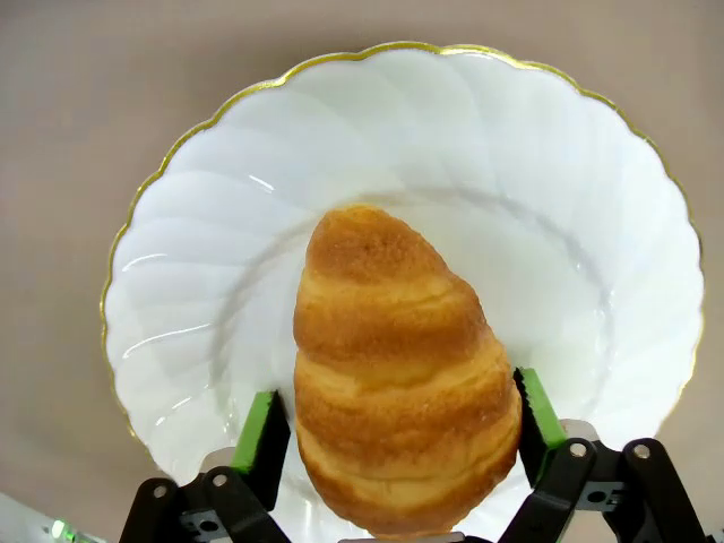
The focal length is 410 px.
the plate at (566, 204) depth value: 0.105 m
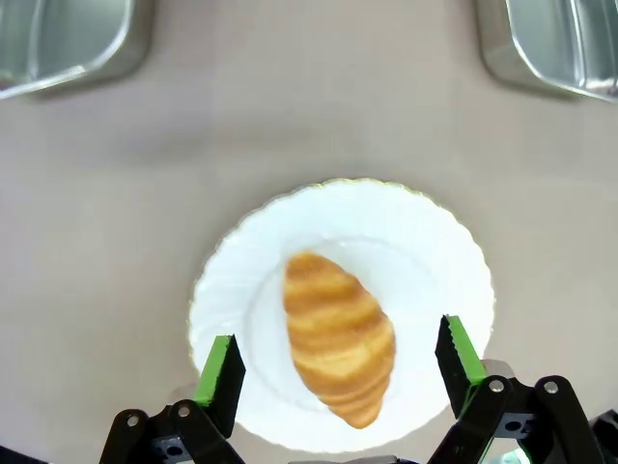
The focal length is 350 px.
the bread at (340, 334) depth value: 0.205 m
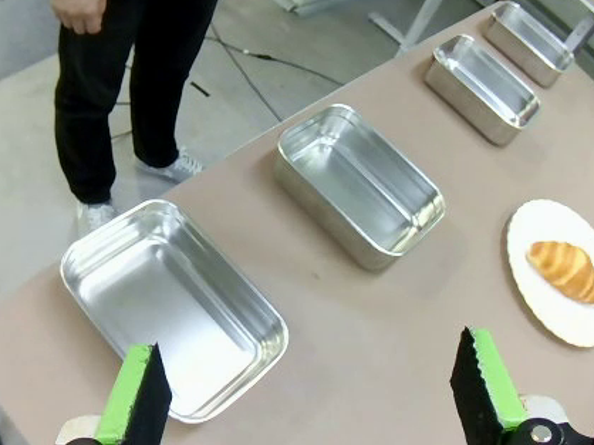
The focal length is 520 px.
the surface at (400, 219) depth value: 0.605 m
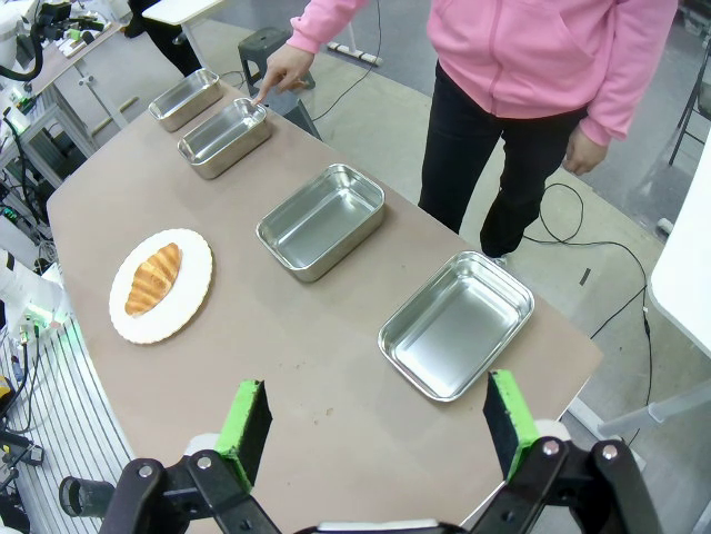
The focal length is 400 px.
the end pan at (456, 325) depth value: 0.526 m
